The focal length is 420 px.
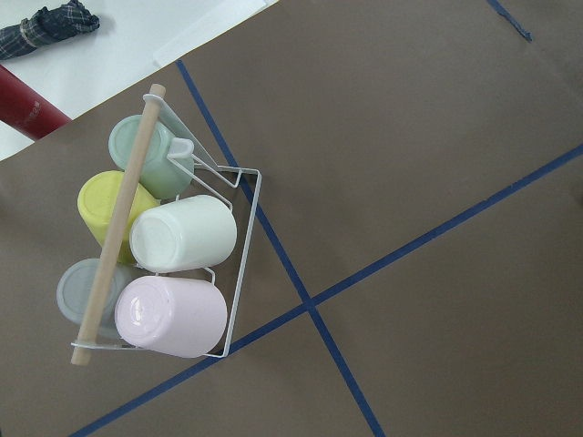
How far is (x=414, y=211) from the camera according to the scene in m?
0.497

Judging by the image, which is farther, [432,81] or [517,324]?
[432,81]

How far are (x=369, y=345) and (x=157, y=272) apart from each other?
0.792 ft

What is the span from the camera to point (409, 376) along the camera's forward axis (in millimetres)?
451

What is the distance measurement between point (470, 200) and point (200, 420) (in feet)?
1.297

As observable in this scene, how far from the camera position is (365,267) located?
49.0 cm

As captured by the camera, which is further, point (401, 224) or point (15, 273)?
point (15, 273)

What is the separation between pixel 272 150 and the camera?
551 mm

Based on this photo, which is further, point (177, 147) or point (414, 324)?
point (414, 324)

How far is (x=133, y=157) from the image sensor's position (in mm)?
380

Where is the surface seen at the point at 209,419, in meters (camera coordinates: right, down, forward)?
(-0.092, 0.222, 0.473)

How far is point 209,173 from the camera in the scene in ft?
1.825

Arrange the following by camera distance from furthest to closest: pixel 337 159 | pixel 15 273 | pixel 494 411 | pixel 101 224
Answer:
pixel 15 273, pixel 337 159, pixel 494 411, pixel 101 224

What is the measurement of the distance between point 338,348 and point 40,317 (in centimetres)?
38.2

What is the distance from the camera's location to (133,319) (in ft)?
1.138

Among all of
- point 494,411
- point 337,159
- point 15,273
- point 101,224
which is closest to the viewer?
point 101,224

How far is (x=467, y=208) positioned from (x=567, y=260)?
0.115 meters

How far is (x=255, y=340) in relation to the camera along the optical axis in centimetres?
48.9

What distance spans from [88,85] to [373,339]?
66.3 cm

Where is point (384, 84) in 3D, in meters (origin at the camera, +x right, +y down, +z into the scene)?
(0.120, -0.177, 0.549)

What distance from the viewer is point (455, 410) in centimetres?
43.4

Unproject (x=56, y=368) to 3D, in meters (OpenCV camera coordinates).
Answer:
(-0.291, 0.182, 0.520)

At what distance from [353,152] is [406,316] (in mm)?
207
